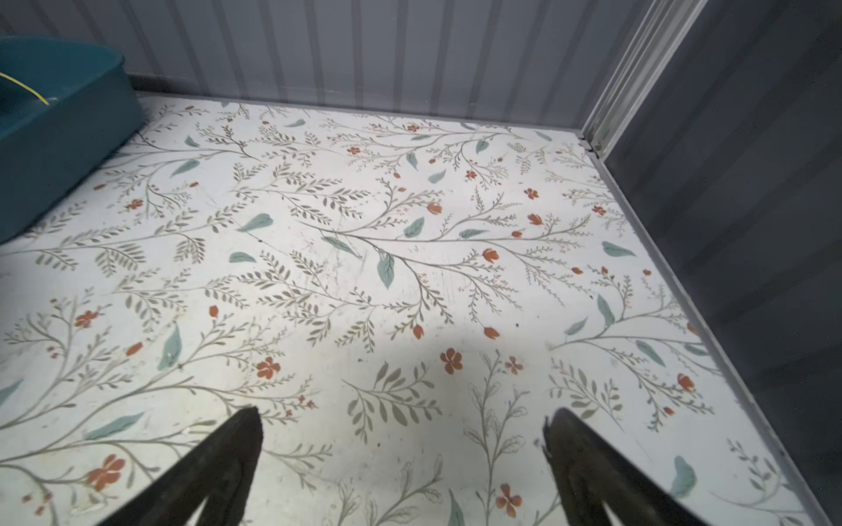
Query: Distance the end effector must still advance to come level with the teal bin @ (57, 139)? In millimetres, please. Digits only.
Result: 211
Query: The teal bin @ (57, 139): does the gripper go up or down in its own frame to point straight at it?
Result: up
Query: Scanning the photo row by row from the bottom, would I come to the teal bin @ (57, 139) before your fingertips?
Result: no
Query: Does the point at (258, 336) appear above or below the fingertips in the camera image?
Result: above
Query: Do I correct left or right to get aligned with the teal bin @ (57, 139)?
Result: left
